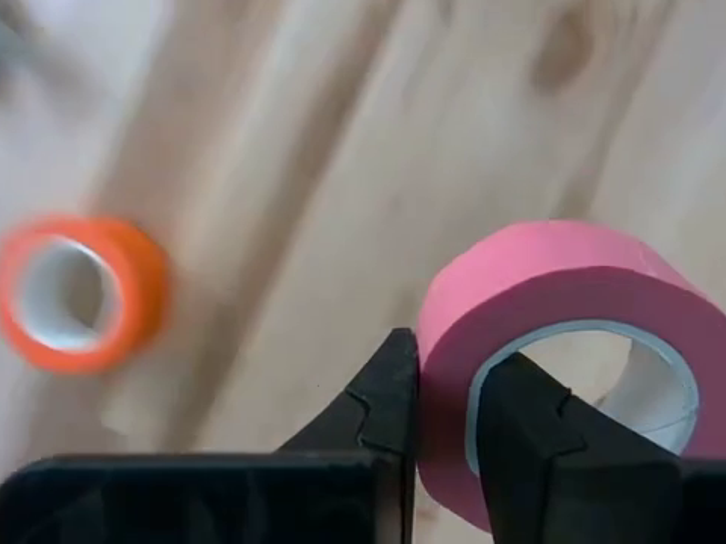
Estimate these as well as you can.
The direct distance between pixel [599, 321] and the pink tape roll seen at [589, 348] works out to 125 mm.
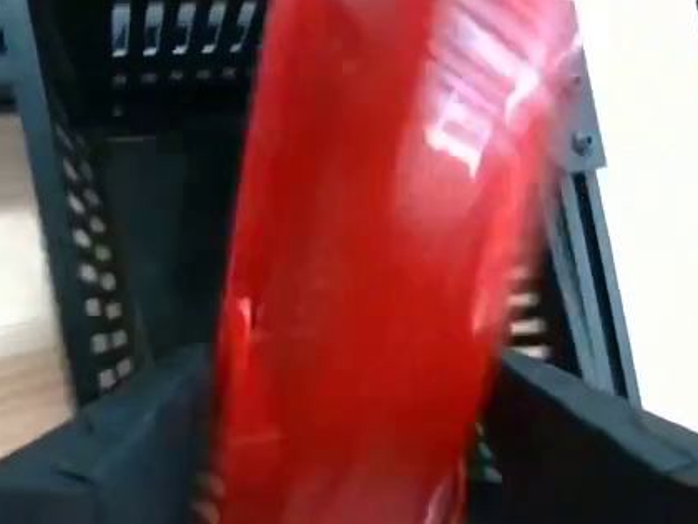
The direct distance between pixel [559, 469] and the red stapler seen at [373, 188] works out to 49 mm.
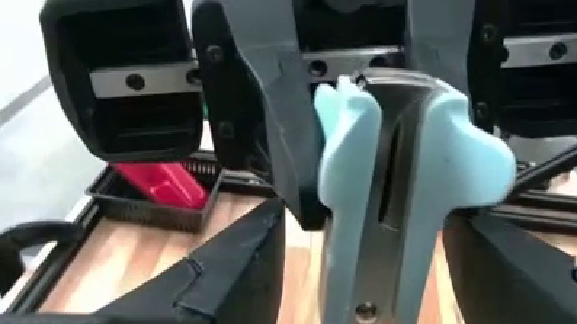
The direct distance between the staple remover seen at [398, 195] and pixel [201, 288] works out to 39 mm.
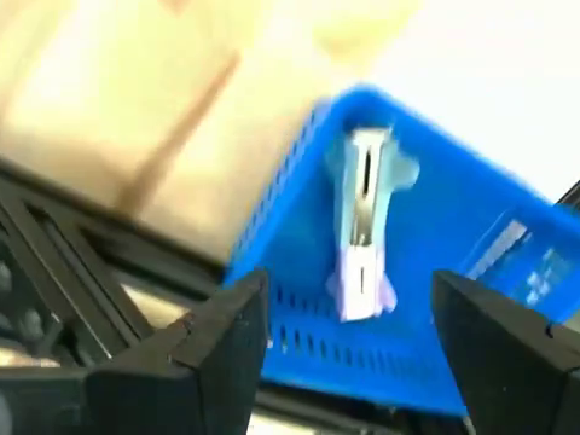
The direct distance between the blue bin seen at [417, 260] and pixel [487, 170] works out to 90 mm.
